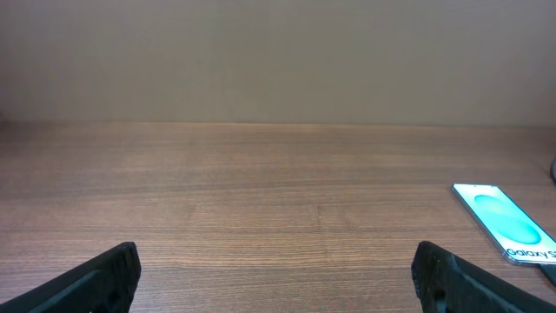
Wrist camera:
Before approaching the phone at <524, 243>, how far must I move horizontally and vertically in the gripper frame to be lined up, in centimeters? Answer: Move 28.9 centimeters right and 16.2 centimeters down.
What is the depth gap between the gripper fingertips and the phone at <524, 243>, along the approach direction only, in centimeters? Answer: The phone at <524, 243> is 18.0 centimeters ahead.
